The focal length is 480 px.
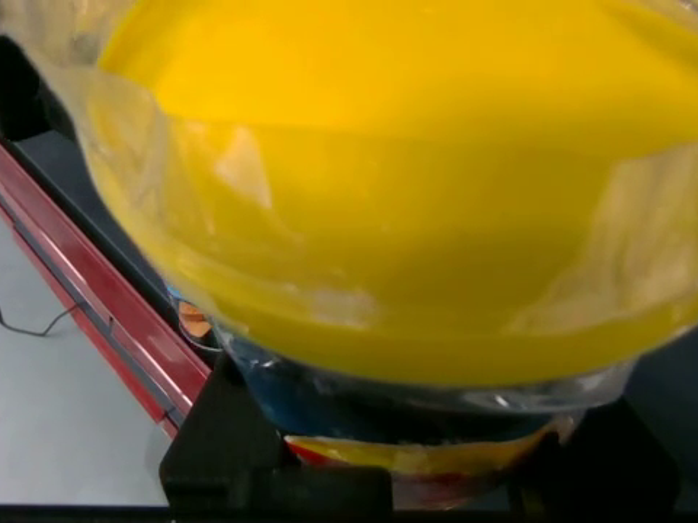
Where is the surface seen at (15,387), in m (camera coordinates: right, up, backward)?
(-0.855, -0.323, -1.237)

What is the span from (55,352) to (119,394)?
23.8 centimetres

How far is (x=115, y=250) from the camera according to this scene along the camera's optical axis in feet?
1.20

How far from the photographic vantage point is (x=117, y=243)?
37.1 cm

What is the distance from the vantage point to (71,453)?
1.14m

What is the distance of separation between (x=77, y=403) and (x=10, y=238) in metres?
0.65

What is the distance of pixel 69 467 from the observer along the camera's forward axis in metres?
1.12

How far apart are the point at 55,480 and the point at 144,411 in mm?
231

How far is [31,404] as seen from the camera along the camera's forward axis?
1210 millimetres

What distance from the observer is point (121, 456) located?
112.5cm

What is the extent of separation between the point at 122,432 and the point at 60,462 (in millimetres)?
149

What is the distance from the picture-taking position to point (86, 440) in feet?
3.78

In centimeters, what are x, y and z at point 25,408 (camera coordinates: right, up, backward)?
(-80.7, -36.8, -120.4)

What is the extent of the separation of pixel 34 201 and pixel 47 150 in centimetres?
5.6

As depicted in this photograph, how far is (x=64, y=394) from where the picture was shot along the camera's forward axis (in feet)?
4.00

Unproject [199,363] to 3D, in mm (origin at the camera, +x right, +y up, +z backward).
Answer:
(-94, -65, -306)

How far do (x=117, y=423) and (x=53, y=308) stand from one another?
418 mm

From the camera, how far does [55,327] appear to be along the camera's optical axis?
132.3 centimetres
